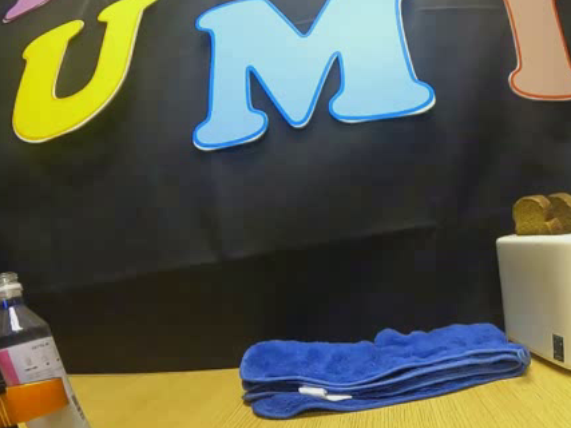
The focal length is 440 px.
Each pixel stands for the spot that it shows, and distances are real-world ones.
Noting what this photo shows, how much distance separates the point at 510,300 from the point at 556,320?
14.8 cm

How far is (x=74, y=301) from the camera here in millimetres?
718

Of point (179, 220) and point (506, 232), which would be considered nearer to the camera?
point (506, 232)

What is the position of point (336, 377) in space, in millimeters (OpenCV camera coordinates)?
(50, 206, 446)

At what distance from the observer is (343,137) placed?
660 millimetres

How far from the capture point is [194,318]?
67.4 cm

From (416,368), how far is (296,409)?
14.1 cm

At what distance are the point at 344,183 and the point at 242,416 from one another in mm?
401

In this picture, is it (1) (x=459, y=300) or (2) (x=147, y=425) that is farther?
(1) (x=459, y=300)

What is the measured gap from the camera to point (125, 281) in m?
0.702

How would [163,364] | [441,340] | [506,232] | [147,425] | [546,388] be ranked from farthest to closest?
[163,364]
[506,232]
[441,340]
[147,425]
[546,388]

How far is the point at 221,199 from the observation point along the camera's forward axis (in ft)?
2.247

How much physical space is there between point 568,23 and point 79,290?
42.15 inches

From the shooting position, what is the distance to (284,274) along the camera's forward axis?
0.653 m

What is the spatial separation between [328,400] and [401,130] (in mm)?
460

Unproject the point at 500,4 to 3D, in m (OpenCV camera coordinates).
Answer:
(0.359, -0.471, 0.654)

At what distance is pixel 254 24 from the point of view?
732mm

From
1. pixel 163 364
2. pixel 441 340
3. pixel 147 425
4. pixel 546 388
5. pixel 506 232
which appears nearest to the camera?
pixel 546 388

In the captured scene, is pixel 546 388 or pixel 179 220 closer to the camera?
pixel 546 388

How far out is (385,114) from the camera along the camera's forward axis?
64.5cm

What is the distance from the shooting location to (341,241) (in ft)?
2.107

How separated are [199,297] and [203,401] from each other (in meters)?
0.213

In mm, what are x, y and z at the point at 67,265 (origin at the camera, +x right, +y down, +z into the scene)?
(-415, 87, 725)
